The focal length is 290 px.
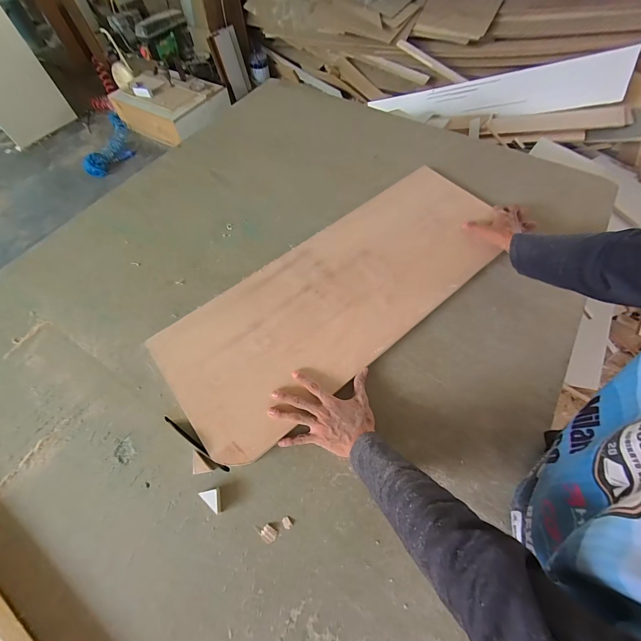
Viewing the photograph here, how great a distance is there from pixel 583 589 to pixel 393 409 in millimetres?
308

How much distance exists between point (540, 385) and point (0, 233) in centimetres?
273.7

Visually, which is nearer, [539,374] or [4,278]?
[539,374]

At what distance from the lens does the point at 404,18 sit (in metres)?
1.573

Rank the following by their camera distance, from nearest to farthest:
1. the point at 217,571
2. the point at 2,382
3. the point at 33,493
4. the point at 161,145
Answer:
the point at 217,571 → the point at 33,493 → the point at 2,382 → the point at 161,145

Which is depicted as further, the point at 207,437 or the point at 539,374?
the point at 539,374

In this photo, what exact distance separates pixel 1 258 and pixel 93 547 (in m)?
2.123

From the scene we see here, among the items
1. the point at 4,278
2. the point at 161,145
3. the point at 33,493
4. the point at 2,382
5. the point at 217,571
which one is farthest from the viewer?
the point at 161,145

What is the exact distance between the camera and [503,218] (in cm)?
65.2

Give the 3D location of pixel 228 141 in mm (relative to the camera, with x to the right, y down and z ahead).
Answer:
(-307, -594, 958)

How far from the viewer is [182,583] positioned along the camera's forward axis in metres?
0.423

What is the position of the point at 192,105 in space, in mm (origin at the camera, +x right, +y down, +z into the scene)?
(-926, -1555, 2086)

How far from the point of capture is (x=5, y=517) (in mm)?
463

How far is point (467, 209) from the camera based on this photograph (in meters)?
0.735

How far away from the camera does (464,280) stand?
2.093ft

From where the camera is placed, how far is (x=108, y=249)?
0.742 m

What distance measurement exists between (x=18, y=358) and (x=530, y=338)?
1054 millimetres

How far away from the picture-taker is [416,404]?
1.777 feet

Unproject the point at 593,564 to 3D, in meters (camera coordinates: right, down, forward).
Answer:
(0.208, 0.186, 0.220)

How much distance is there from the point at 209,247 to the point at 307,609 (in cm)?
71.9

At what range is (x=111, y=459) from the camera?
50.6cm

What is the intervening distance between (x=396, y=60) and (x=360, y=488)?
90.47 inches

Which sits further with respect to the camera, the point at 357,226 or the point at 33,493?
the point at 357,226
